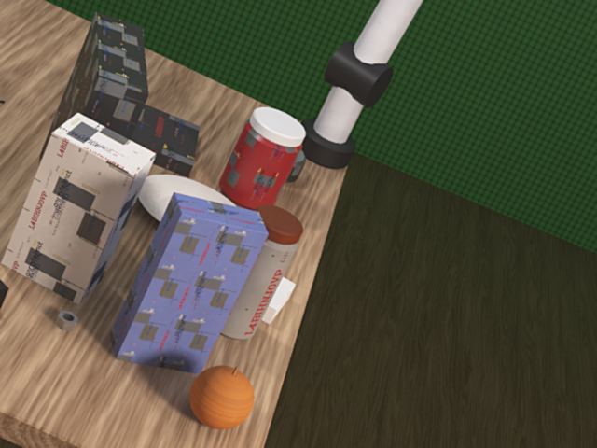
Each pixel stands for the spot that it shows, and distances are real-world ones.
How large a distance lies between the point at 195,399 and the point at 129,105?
328 millimetres

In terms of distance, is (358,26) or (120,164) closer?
(120,164)

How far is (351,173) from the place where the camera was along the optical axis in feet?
14.24

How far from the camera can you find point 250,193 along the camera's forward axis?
1.83 meters

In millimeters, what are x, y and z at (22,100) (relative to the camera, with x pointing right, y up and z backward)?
(-348, 156, -1840)

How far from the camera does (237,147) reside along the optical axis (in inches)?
72.05

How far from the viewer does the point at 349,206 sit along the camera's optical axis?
4.14 meters

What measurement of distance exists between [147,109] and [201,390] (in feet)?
2.04

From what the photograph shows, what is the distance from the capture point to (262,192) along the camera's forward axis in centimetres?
183.1

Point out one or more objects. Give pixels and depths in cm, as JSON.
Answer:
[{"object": "nut", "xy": [66, 320], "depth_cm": 145.6}, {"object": "jar", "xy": [262, 159], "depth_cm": 180.7}]

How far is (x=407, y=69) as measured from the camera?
4354 mm

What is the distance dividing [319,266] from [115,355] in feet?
7.60

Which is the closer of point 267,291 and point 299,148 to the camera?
point 267,291

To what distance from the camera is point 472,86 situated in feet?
14.34

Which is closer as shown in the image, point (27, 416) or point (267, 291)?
point (27, 416)

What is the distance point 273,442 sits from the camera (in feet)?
9.93

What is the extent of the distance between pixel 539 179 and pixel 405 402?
134.8 centimetres

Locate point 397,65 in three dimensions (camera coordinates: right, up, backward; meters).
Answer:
(0.296, 0.472, -4.350)
